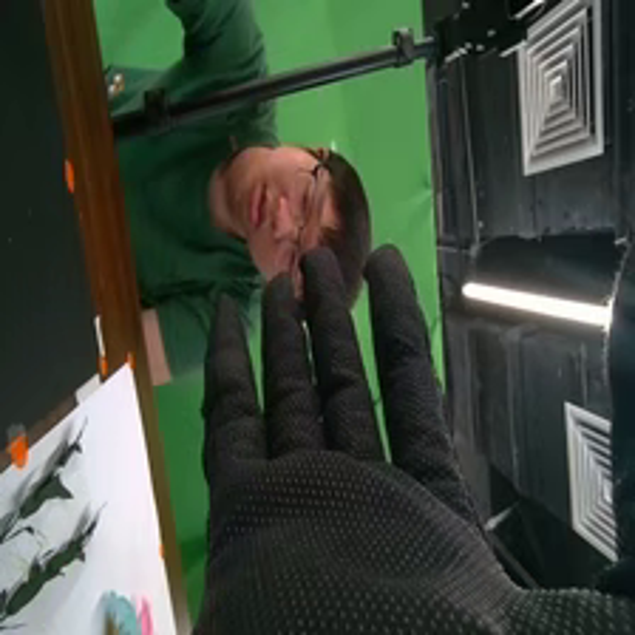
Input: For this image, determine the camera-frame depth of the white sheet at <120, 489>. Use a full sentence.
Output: Along the camera's viewing axis, the white sheet at <120, 489> is 353 millimetres out.
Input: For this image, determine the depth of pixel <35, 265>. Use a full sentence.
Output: Along the camera's viewing axis, pixel <35, 265> is 262 millimetres out.
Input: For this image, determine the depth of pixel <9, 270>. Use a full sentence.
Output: Along the camera's viewing axis, pixel <9, 270> is 237 millimetres out.
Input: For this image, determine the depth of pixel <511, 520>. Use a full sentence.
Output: Along the camera's viewing axis, pixel <511, 520> is 3509 millimetres out.
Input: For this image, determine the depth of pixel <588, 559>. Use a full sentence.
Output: Along the camera's viewing axis, pixel <588, 559> is 2743 millimetres out.
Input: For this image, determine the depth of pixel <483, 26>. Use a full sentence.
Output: Along the camera's viewing axis, pixel <483, 26> is 528 millimetres out.
